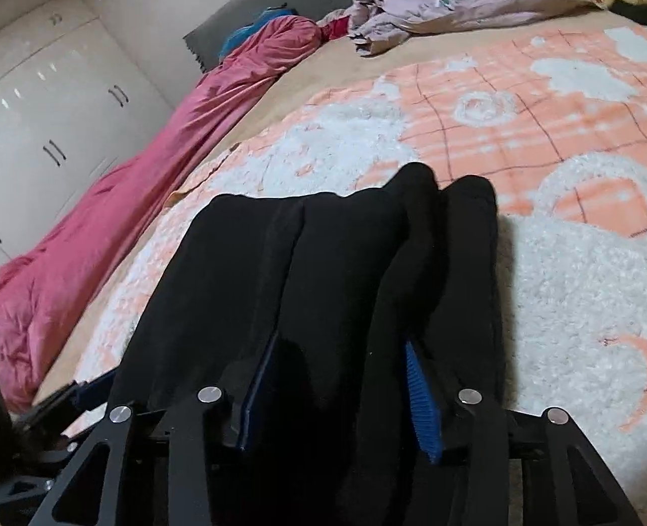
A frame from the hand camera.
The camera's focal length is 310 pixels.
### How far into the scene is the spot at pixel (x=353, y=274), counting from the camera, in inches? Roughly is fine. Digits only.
5

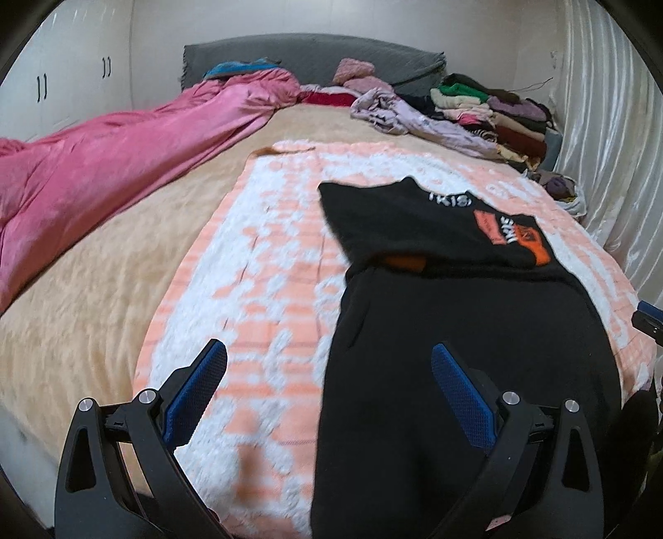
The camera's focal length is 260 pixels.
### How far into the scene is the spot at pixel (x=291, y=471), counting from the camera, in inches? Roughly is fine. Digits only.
5

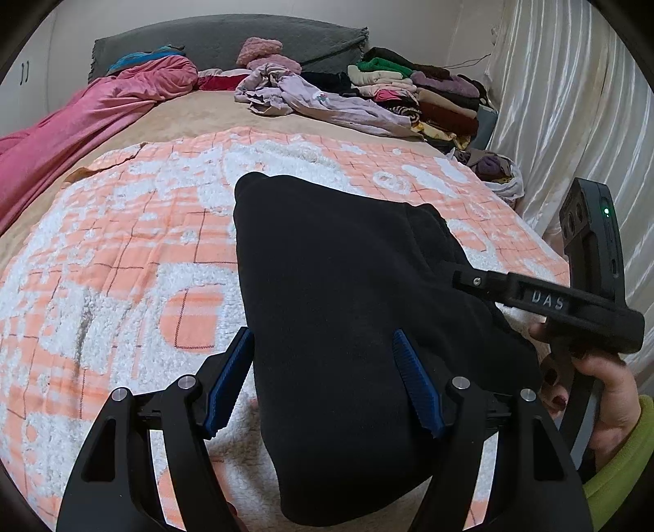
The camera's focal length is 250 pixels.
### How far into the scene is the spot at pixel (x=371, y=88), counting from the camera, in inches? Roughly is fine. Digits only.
49

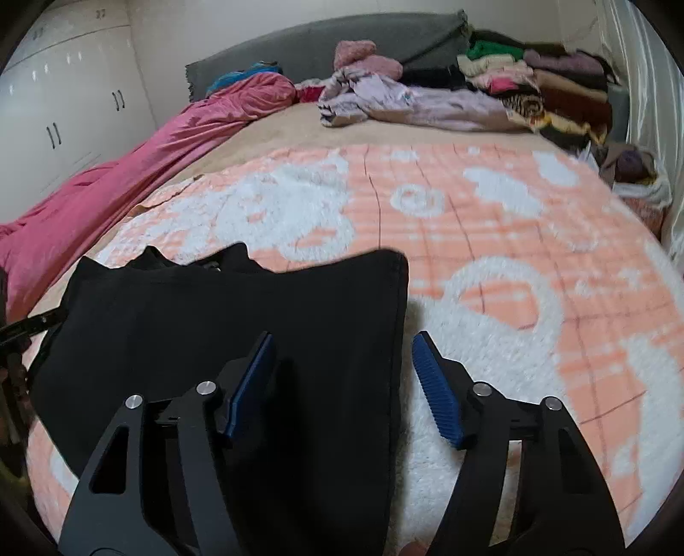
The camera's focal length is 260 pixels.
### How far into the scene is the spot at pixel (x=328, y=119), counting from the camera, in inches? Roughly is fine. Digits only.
26

